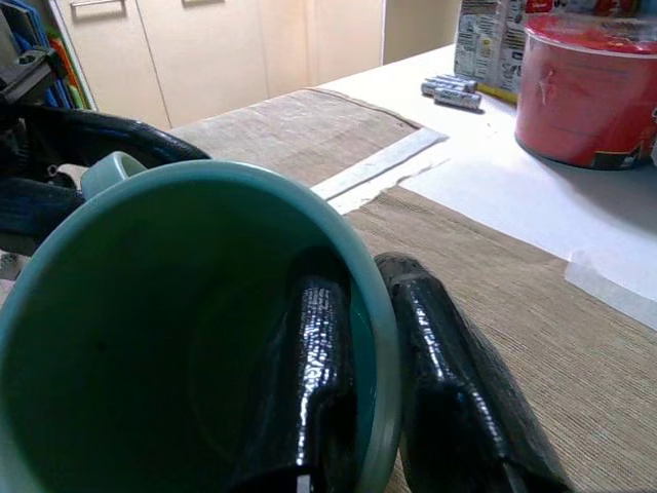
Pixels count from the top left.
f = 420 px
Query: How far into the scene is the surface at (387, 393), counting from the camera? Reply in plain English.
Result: As far as I can tell, the surface at (387, 393) is 6.0 cm from the camera.
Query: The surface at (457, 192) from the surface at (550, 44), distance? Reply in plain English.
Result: The real-world distance between the surface at (457, 192) and the surface at (550, 44) is approximately 11.4 cm.
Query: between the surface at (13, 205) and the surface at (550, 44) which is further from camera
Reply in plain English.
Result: Given the surface at (13, 205) and the surface at (550, 44), the farther one from the lens is the surface at (550, 44).
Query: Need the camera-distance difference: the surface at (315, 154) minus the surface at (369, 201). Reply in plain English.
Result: Compared with the surface at (369, 201), the surface at (315, 154) is farther from the lens by 5.3 cm.
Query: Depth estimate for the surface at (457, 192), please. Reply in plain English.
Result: The depth at the surface at (457, 192) is 27.9 cm.
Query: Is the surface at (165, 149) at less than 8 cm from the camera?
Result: no
